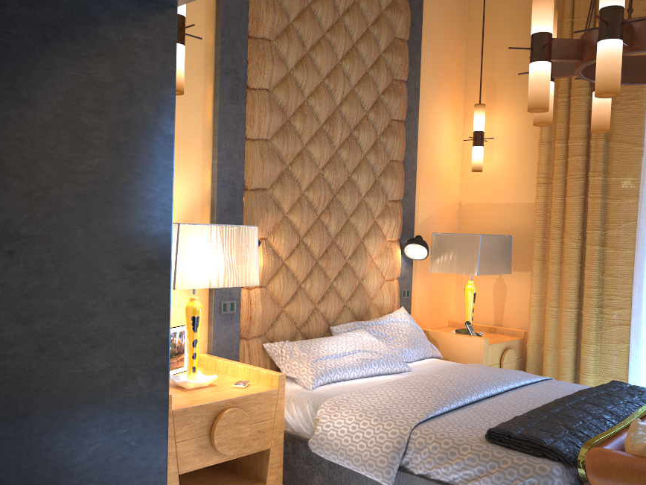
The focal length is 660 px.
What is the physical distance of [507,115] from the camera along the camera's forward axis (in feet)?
17.5

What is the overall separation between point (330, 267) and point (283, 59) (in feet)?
4.42

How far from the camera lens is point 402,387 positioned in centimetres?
350

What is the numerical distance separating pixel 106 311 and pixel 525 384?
2.72m

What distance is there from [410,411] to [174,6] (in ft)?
6.83

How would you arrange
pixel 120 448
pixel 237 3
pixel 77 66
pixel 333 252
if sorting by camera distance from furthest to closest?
pixel 333 252, pixel 237 3, pixel 120 448, pixel 77 66

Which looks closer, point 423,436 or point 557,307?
point 423,436

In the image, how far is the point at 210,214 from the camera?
376 cm

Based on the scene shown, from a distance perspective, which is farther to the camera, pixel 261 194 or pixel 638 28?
pixel 261 194

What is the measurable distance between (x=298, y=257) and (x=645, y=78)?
2.15 metres

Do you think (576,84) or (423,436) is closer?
(423,436)

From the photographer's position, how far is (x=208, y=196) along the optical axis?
3.75m

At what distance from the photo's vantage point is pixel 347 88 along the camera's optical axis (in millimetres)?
4431

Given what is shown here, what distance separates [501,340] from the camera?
4.96m

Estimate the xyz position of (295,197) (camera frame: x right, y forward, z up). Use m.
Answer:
(-0.17, 4.11, 0.28)

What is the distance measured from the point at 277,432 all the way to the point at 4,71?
213 centimetres

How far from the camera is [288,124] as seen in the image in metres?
4.08

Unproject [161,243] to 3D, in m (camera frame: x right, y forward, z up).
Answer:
(-0.51, 2.10, -0.01)

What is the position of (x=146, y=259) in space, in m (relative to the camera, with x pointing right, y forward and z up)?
(-0.55, 2.07, -0.05)

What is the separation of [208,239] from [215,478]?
1214 mm

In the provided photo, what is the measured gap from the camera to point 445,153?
546 cm

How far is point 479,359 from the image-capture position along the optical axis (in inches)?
185

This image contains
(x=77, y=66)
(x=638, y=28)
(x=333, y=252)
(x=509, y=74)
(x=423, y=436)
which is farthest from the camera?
(x=509, y=74)
